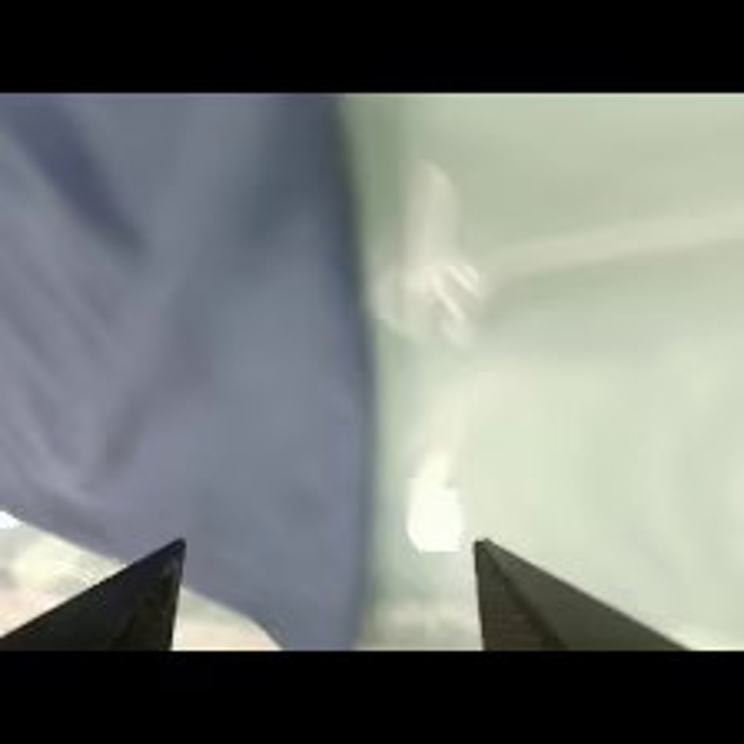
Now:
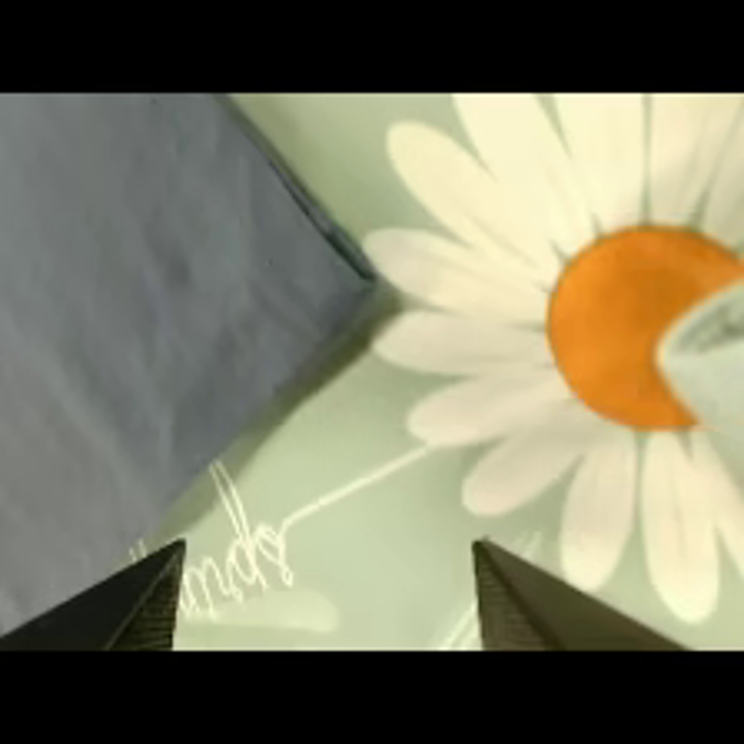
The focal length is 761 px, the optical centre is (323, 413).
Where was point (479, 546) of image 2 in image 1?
on the gripper
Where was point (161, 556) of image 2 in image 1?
on the gripper
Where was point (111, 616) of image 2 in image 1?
on the gripper
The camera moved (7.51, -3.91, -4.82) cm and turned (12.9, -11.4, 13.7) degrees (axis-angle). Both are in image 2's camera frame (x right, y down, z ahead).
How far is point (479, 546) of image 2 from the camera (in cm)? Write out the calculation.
Match in image 1: it moves with the camera, so can't triangulate
Estimated depth ≈ 19.2 cm
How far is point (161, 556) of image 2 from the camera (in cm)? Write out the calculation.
Match in image 1: it moves with the camera, so can't triangulate
Estimated depth ≈ 18.2 cm
